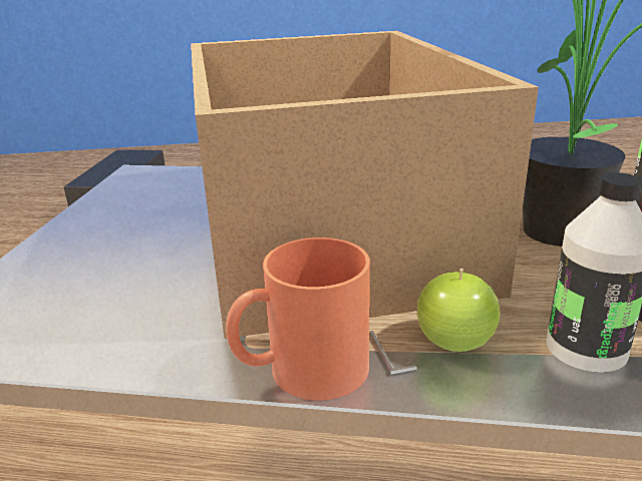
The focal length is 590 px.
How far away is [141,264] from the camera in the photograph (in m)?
0.716

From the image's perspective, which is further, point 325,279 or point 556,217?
point 556,217

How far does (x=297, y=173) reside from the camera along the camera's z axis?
1.686ft

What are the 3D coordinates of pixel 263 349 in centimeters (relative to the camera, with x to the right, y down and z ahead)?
(-5.4, 10.3, 55.8)

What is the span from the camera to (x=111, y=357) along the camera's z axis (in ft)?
1.819

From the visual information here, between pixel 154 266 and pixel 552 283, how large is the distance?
0.457m

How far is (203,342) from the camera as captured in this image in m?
0.571

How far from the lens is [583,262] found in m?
0.480

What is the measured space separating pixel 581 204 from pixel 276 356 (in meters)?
0.412

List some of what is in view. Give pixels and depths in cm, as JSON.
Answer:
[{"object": "bottle", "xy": [600, 280], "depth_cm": 47.6}, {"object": "hex key", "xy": [387, 361], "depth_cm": 52.9}, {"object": "mug", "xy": [312, 318], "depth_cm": 45.5}]

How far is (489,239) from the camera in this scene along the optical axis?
58.6cm

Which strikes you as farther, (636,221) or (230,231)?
(230,231)

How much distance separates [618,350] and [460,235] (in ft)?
0.555

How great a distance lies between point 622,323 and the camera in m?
0.491

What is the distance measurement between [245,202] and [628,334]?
0.345m

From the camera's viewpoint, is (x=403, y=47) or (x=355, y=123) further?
(x=403, y=47)

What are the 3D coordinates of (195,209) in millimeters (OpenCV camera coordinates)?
(-183, -44, 858)

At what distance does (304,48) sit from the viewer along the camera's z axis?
84.6cm
